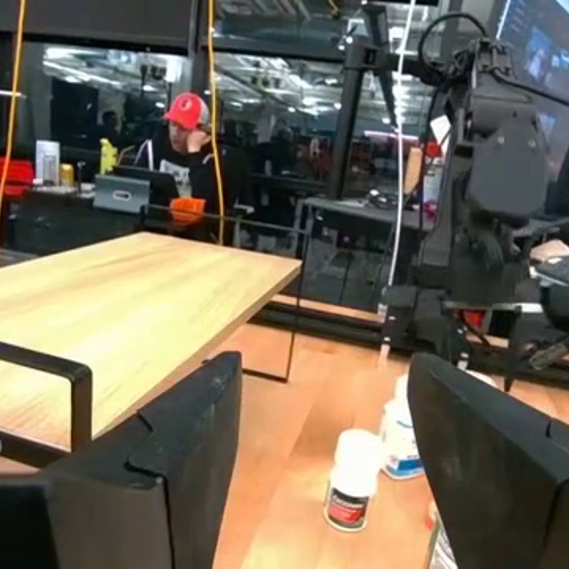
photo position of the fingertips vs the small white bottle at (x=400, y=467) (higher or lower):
higher
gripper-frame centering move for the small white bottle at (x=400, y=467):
right: 9.2 cm, down: 23.9 cm
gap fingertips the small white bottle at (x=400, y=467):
37.1 cm
